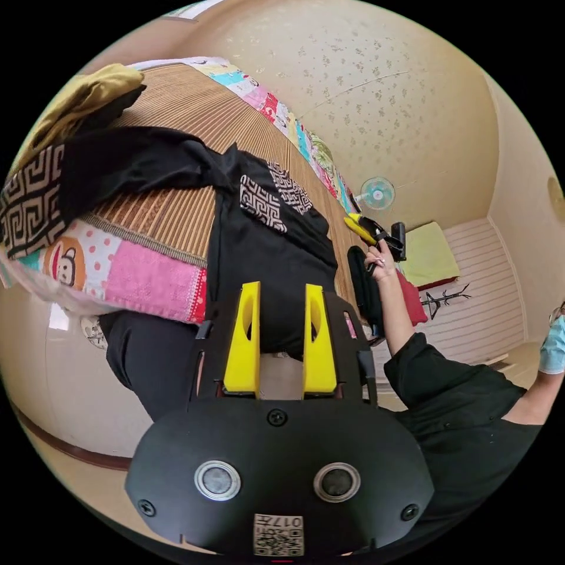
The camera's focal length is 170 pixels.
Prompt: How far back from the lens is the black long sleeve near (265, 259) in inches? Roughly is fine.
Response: 14 in

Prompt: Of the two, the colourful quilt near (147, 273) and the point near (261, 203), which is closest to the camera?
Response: the colourful quilt

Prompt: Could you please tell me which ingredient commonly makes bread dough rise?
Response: Yeast

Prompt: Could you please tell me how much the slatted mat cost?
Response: Sorry, the photo can't tell me.

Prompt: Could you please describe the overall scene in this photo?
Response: A wide, round view shows a bedroom-like space where a black garment with patterned panels lies on a brown slatted mat with a colourful border. A black gripper with yellow jaws is in the foreground, and a person in dark clothing is on the right, with a hand near another black and yellow device. Pale patterned wallpaper covers the wall behind.

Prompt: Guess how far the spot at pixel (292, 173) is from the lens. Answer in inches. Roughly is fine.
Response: 25 in

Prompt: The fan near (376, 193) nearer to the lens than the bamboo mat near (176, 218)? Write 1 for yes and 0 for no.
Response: 0

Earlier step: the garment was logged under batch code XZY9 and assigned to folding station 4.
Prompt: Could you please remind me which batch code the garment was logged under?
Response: The garment was logged under batch code XZY9.

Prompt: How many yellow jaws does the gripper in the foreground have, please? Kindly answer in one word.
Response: Two

